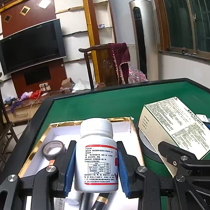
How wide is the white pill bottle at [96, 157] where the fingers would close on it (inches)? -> 1.2 inches.
